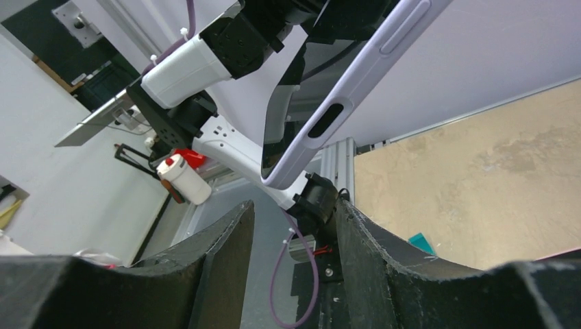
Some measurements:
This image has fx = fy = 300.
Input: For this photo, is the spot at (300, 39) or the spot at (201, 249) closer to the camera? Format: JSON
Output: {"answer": "spot at (201, 249)"}
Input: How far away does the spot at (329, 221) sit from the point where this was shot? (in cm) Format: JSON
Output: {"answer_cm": 53.2}
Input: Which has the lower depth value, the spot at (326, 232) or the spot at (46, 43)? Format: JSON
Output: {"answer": "spot at (326, 232)"}
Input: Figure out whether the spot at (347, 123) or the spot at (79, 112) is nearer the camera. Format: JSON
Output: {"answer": "spot at (347, 123)"}
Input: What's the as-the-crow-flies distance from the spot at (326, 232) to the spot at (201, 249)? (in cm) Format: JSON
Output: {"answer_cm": 47.6}
